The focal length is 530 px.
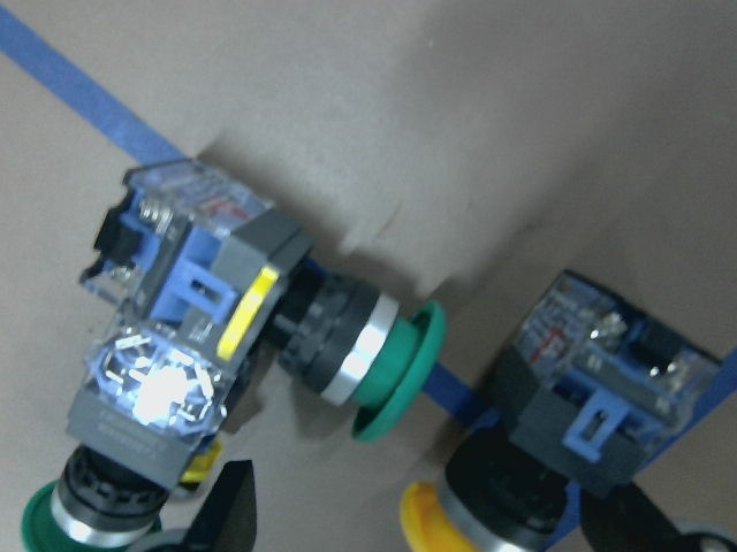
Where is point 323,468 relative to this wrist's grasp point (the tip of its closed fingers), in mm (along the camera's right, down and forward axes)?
(-28, 3, 8)

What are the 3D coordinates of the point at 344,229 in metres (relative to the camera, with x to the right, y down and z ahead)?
(-0.007, -0.013, 0.146)

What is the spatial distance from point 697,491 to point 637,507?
62 mm

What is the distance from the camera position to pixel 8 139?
0.479 feet

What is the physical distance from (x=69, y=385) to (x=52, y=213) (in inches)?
2.16

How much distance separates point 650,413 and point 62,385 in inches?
6.49

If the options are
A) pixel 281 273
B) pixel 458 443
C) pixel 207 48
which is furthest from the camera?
pixel 458 443

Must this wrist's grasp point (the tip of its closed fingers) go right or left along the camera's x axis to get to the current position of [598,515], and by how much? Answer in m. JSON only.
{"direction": "right", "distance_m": 0.044}

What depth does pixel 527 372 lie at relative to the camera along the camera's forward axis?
125 mm

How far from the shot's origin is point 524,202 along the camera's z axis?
14.0 cm

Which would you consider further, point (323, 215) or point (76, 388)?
point (76, 388)

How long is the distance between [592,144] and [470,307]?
0.173ft

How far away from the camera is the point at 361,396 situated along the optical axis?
124 mm

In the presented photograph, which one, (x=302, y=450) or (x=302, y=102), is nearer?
(x=302, y=102)

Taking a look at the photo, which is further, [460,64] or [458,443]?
[458,443]

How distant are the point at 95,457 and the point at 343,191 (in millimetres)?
97

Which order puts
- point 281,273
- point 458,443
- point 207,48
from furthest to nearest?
point 458,443 → point 207,48 → point 281,273

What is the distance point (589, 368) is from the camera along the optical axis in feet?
0.369

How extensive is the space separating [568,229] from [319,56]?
0.256 ft

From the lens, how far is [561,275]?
14.2 cm

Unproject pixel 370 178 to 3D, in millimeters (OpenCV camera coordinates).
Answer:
(0, -26, 141)

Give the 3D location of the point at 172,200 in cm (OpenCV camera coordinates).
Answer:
(-4.2, -1.6, 11.3)

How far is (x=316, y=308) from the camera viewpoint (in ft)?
0.396

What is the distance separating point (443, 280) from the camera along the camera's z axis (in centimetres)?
14.8

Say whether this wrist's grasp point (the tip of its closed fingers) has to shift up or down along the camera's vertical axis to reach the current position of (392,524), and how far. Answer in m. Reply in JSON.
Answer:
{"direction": "down", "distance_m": 0.022}

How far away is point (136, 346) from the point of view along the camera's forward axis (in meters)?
0.130

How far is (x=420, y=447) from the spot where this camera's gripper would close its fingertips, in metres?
0.007
